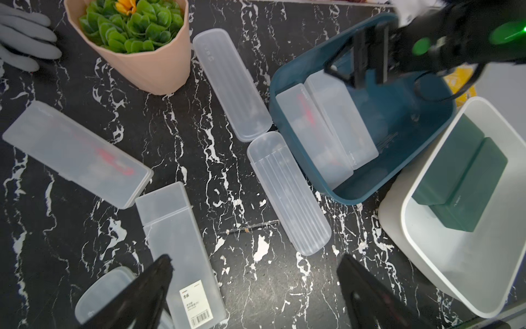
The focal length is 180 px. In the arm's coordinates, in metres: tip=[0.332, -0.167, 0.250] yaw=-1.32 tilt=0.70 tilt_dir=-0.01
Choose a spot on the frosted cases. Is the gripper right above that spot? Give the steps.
Frosted cases: at (312, 134)
Spot straight below the gripper: (228, 219)
Gap right in the picture ≈ 0.150 m
Gap up in the picture ≈ 0.143 m
Picture right, in the arm's axes = (cos(yaw), sin(yaw)) = (cos(-1.32), sin(-1.32)) = (0.248, -0.969)
Picture up, in the arm's axes = (-sin(yaw), cos(yaw)) = (0.969, 0.248)
Move = gap right × picture right + gap up × picture up = 0.150 × (0.248, -0.969) + 0.143 × (0.969, 0.248) = (0.176, -0.110) m
Goal = tip + move = (0.332, -0.167) + (0.176, -0.110) = (0.508, -0.277) m
Distance to move = √(0.176² + (-0.110)²) = 0.208 m
Lined up (within 0.02 m)? 0.208 ≥ 0.02, so no
